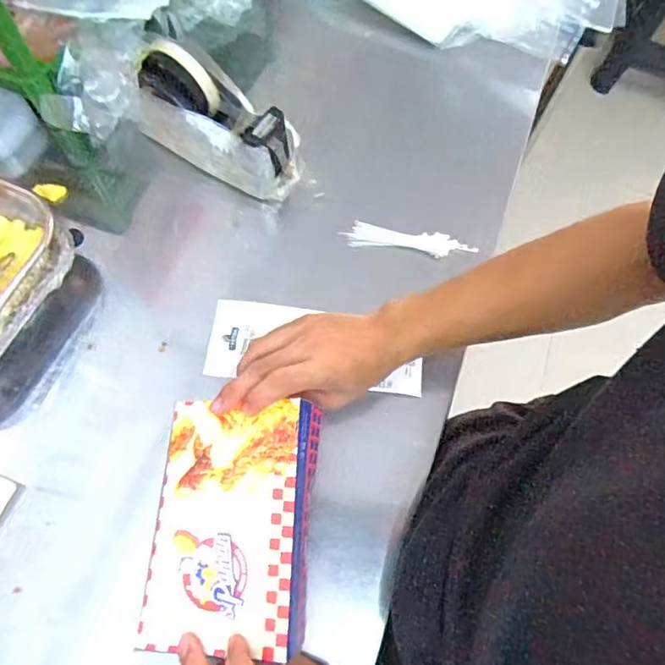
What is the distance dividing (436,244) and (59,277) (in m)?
0.372

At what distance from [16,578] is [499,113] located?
782mm

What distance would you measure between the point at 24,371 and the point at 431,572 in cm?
42.2

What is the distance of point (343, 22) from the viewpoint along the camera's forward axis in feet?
2.328

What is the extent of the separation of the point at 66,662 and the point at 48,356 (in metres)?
0.276

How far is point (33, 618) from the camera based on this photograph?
1.364 feet

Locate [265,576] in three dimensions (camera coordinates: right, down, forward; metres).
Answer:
(-0.047, 0.169, 0.357)

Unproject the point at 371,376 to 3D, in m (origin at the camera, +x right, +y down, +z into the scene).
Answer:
(0.032, 0.036, 0.421)

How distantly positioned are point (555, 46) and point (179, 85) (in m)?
0.460

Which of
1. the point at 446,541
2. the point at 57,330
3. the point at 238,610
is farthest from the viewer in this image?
the point at 57,330

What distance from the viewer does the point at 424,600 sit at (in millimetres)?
389

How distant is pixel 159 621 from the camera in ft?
1.182

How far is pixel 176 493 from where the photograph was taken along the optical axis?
39.0 centimetres

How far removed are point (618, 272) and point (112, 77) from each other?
0.529 metres

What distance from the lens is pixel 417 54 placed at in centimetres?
68.1

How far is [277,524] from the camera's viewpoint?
36.4 centimetres

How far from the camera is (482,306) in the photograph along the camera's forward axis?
418mm

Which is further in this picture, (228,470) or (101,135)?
(101,135)

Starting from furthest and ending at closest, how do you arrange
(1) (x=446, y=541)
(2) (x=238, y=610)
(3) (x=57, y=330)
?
1. (3) (x=57, y=330)
2. (1) (x=446, y=541)
3. (2) (x=238, y=610)

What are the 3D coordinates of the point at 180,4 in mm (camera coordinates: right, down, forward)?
(-190, -410, 644)

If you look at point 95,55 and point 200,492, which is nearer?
point 200,492

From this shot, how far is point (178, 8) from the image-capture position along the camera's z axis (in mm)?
645

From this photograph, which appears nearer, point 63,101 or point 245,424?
point 245,424
